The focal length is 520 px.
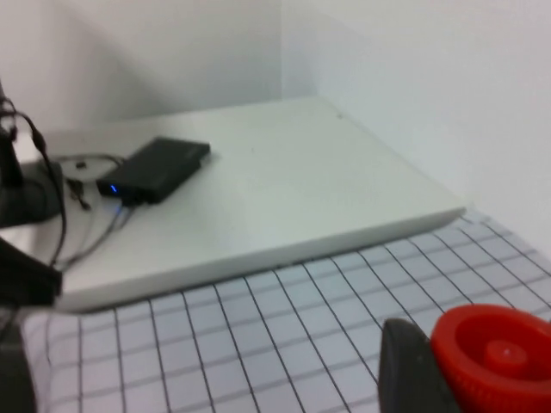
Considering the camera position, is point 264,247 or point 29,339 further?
point 264,247

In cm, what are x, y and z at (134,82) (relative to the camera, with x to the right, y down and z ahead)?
(-32.0, -31.5, 124.3)

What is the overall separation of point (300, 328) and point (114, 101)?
89.9cm

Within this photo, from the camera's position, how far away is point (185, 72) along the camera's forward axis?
50.05 inches

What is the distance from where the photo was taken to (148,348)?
0.530m

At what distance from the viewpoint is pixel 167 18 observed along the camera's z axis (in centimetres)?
119.0

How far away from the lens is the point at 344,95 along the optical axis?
1.034m

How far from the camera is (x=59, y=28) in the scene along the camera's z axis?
1.131 meters

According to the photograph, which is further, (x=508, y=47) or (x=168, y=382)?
(x=508, y=47)

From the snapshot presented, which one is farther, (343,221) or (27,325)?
(343,221)

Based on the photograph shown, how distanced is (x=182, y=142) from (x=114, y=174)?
0.484 feet

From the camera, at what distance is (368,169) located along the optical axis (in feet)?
2.874

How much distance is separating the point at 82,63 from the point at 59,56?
0.048 metres

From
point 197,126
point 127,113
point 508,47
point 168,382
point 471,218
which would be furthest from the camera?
point 127,113

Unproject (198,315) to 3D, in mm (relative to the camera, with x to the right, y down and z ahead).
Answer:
(-78, 112, 571)

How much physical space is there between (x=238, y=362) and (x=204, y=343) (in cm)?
4.5

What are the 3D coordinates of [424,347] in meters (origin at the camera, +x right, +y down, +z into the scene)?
(0.029, 0.025, 0.097)

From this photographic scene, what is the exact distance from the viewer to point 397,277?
62.1 centimetres

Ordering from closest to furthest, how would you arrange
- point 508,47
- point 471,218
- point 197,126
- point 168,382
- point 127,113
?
point 168,382 < point 508,47 < point 471,218 < point 197,126 < point 127,113

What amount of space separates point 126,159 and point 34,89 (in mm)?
475

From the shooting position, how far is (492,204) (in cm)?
69.1

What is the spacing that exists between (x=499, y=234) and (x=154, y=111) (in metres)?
0.897

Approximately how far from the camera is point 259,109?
44.51 inches
